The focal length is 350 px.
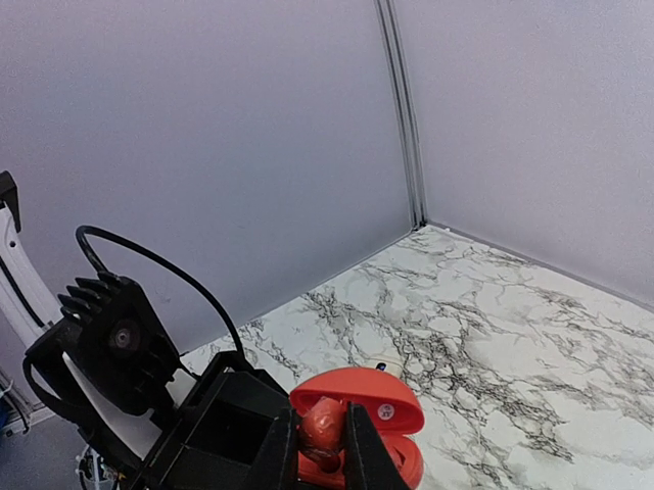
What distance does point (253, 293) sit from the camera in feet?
2.324

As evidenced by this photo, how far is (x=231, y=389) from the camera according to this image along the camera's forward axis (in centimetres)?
14.9

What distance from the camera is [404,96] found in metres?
0.758

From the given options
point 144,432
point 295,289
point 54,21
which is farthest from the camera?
point 295,289

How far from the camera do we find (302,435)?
0.286ft

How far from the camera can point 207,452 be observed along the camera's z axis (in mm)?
121

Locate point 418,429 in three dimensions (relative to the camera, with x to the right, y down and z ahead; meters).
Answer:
(0.033, 0.061, 0.101)

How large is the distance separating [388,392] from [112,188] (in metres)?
0.568

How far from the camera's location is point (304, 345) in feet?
1.841

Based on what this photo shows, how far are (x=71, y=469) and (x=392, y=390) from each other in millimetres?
584

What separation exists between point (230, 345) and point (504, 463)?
47.4cm

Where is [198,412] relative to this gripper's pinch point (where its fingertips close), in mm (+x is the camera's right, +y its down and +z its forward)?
(-55, 26, 48)

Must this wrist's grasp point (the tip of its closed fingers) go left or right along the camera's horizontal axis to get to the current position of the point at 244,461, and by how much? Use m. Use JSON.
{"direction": "left", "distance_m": 0.037}

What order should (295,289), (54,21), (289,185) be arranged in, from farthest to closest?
(295,289), (289,185), (54,21)

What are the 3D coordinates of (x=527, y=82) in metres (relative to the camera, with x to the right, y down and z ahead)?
(0.363, -0.278, 0.494)

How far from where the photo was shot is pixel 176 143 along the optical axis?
21.77 inches

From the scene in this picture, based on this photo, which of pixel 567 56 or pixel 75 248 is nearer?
pixel 567 56

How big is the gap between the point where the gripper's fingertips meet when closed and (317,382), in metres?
0.020

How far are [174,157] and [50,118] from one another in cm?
23.0

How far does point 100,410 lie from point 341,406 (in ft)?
0.352

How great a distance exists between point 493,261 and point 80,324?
689mm

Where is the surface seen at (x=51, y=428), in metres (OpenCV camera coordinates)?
(-0.487, 0.339, 0.453)

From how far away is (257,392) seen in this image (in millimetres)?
147

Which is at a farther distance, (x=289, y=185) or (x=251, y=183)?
(x=289, y=185)

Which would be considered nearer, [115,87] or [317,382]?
[317,382]

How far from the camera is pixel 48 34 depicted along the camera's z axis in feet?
1.240

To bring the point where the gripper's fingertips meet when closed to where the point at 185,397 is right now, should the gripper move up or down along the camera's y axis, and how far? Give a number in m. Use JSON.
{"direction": "down", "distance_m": 0.027}
